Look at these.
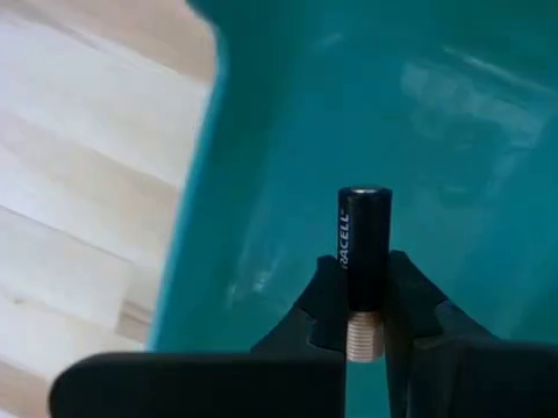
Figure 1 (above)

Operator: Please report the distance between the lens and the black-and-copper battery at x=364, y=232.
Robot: roughly 9.3 cm
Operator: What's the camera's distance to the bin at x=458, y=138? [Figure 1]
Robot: roughly 13.0 cm
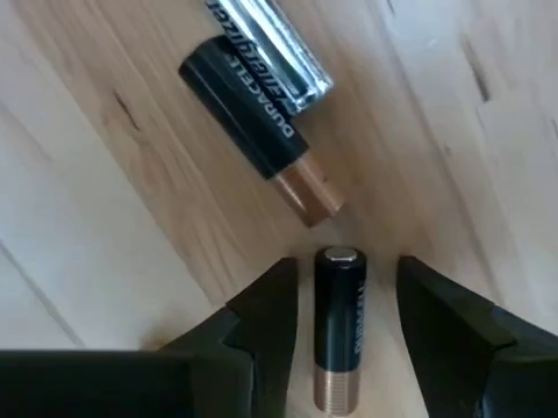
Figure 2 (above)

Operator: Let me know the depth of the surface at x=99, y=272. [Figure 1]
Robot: roughly 18.4 cm
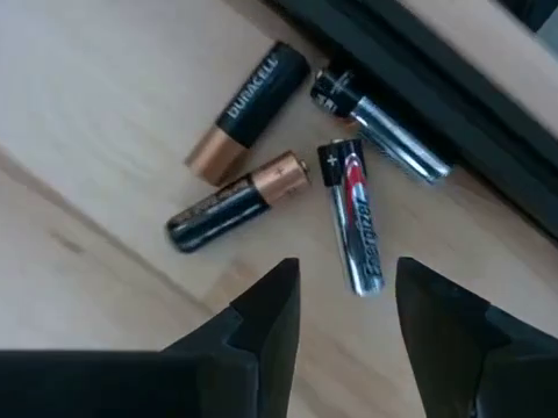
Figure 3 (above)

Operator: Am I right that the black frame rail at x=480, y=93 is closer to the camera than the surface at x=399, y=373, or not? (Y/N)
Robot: Y
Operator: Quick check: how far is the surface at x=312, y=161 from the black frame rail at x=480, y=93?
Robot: roughly 5.4 cm
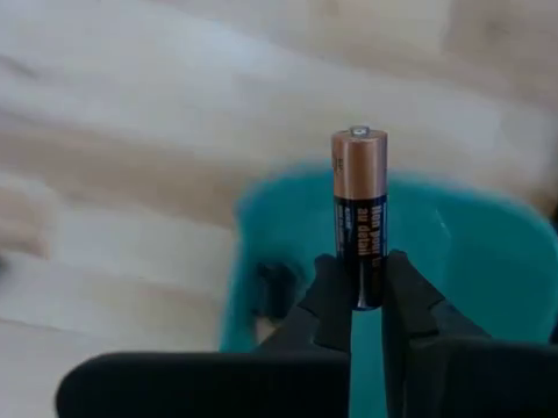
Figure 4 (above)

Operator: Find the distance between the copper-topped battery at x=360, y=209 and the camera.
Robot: roughly 8.9 cm
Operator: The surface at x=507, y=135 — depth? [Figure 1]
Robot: roughly 12.6 cm
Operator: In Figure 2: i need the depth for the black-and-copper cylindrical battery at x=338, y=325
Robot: roughly 9.1 cm
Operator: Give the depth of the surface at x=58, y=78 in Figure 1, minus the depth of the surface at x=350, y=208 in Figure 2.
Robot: 6.5 cm
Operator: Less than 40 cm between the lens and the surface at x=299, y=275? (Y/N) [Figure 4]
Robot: Y
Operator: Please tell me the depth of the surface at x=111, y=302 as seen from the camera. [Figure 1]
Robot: roughly 18.9 cm
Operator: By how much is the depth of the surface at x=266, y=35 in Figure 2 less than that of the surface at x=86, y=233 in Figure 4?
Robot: 15.6 cm
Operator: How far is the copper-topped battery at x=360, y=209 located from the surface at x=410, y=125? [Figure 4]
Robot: roughly 15.1 cm
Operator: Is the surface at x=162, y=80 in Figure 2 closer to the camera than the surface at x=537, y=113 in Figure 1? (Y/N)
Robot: Y
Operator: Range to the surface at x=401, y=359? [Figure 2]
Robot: roughly 10.1 cm
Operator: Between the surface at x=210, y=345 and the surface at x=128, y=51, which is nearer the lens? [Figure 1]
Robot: the surface at x=128, y=51
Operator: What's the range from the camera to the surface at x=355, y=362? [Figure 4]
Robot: roughly 8.7 cm
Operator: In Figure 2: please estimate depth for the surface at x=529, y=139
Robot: roughly 8.0 cm
